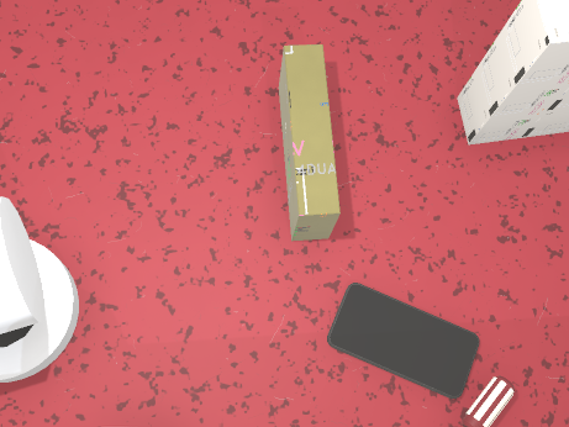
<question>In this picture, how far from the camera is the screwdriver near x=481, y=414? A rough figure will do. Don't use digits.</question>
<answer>seventy-two centimetres</answer>
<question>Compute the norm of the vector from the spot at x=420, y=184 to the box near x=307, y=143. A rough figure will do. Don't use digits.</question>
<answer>sixteen centimetres</answer>
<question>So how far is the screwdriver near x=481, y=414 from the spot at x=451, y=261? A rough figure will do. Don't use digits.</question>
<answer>fifteen centimetres</answer>
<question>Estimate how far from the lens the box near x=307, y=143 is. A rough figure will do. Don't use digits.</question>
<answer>seventy centimetres</answer>
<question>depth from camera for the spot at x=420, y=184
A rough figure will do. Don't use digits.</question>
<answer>eighty centimetres</answer>
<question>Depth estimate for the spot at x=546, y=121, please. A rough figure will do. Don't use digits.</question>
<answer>seventy-eight centimetres</answer>
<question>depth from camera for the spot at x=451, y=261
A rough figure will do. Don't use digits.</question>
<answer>seventy-eight centimetres</answer>
